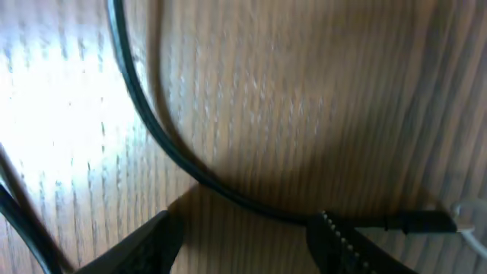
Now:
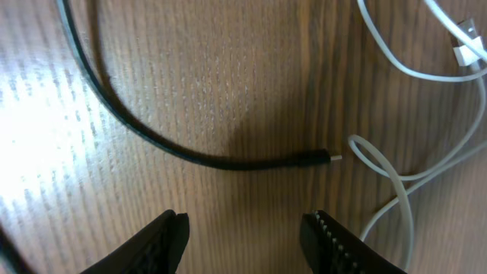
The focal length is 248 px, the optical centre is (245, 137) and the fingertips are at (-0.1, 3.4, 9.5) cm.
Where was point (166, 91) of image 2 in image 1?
[209, 89]
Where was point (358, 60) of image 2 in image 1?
out of view
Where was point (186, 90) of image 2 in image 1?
[236, 91]
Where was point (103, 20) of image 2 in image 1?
out of view
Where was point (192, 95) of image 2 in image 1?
[243, 100]
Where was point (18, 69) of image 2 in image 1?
[17, 29]
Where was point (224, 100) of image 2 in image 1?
[288, 114]
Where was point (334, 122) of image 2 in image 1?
[433, 167]
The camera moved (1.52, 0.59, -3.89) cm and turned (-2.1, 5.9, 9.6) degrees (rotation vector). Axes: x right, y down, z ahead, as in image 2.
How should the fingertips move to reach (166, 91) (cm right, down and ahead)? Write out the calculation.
Same point in image 1: (209, 89)
Lens distortion: small
Corrected for the turn = (209, 89) rotated by (2.1, -5.9, -9.6) degrees = (174, 87)
Parallax in x = 174 - 166 = 8 px, too small to triangulate
Depth by eye ≈ 12.4 cm
Right of the camera = (x - centre x) · depth / focal length = (166 - 245) · 12.4 / 248 = -4.0 cm
Down from the camera = (y - centre y) · depth / focal length = (91 - 137) · 12.4 / 248 = -2.3 cm
Offset = (right, down, depth) - fingertips = (-4.0, -2.3, 12.4) - (-0.1, 3.4, 9.5) = (-3.9, -5.7, 2.9) cm
Between the fingers? no
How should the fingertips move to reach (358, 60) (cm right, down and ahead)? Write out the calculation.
Same point in image 1: out of view, so can't triangulate
Depth by eye ≈ 14.4 cm
Right of the camera = (x - centre x) · depth / focal length = (358 - 245) · 14.4 / 248 = 6.6 cm
Down from the camera = (y - centre y) · depth / focal length = (60 - 137) · 14.4 / 248 = -4.5 cm
Offset = (right, down, depth) - fingertips = (6.6, -4.5, 14.4) - (-0.1, 3.4, 9.5) = (6.7, -7.9, 4.9) cm
Between the fingers? no
